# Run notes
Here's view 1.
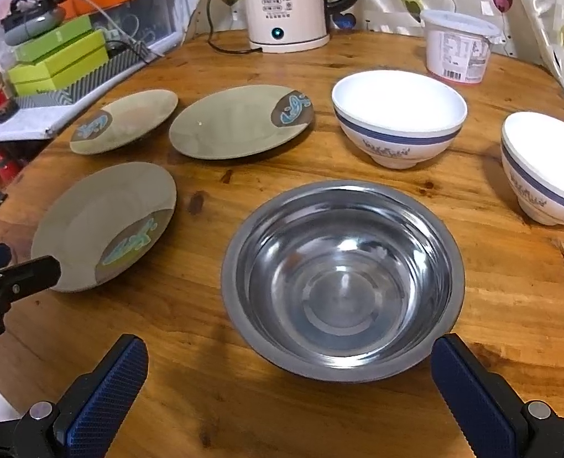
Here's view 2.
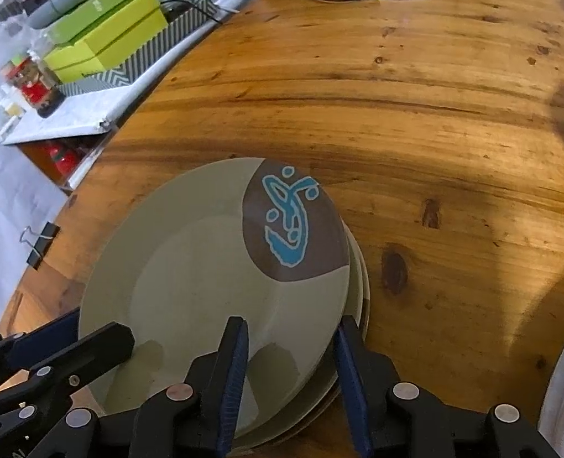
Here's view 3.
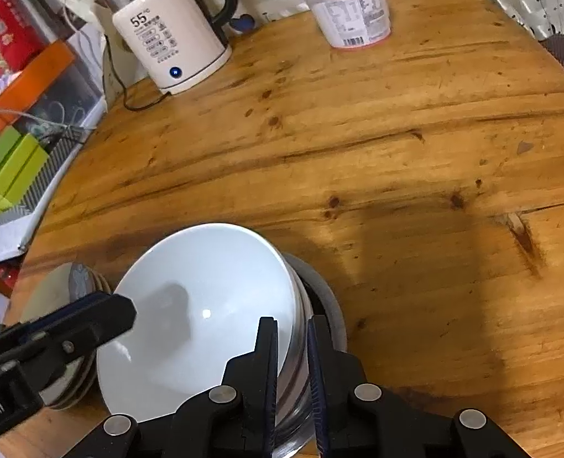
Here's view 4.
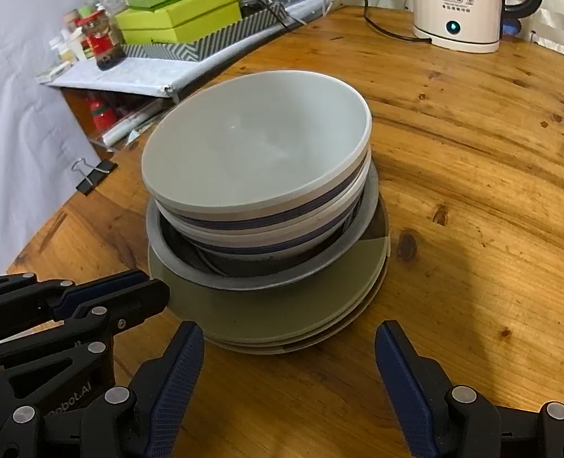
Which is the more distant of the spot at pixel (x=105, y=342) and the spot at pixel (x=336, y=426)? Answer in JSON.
{"estimate": "spot at pixel (x=336, y=426)"}
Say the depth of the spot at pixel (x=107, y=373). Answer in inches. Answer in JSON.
{"estimate_in": 4.1}
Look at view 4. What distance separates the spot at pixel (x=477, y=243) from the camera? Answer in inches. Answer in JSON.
{"estimate_in": 8.0}
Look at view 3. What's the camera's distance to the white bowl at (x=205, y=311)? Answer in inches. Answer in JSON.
{"estimate_in": 6.9}
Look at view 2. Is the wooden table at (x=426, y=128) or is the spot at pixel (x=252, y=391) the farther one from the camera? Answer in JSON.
{"estimate": "wooden table at (x=426, y=128)"}
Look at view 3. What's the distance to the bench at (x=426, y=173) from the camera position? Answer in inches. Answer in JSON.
{"estimate_in": 9.1}
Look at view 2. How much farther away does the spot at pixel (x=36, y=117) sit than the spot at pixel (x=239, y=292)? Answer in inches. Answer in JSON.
{"estimate_in": 18.2}
